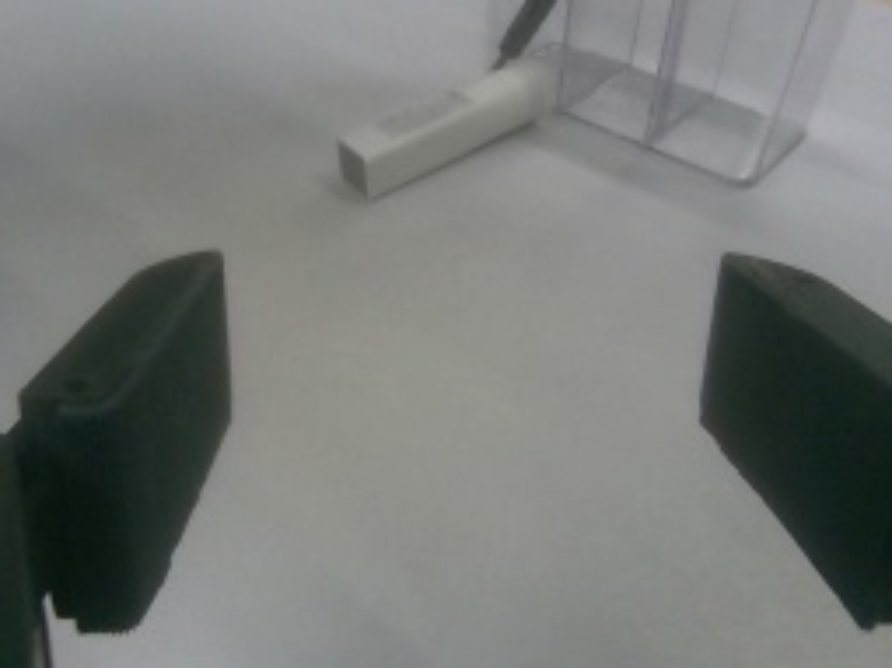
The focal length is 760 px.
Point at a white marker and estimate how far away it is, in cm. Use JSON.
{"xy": [397, 152], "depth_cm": 27.2}
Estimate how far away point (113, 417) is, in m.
0.064
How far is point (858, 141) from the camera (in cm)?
30.3
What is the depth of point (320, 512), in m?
0.182
